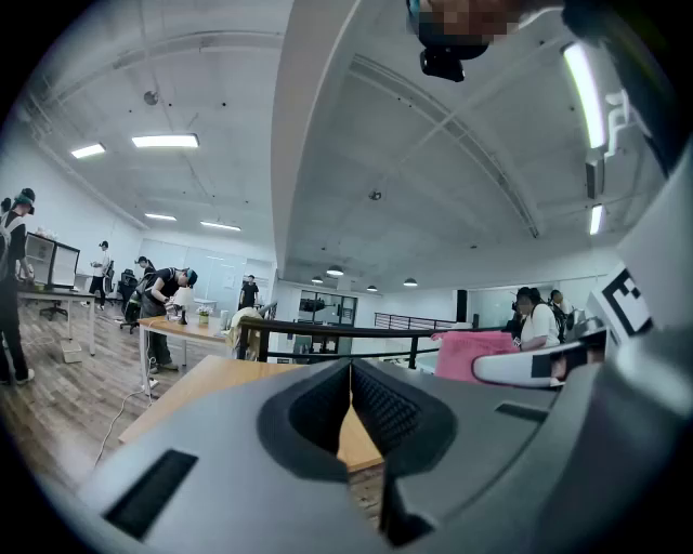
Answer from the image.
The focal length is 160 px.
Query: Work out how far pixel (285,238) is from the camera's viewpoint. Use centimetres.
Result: 277.0 cm.
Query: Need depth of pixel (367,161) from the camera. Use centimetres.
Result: 256.6 cm.
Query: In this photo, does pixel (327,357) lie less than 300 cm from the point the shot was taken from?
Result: Yes.
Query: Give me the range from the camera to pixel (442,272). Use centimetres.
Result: 634.8 cm.
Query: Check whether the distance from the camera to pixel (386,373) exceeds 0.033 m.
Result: Yes.
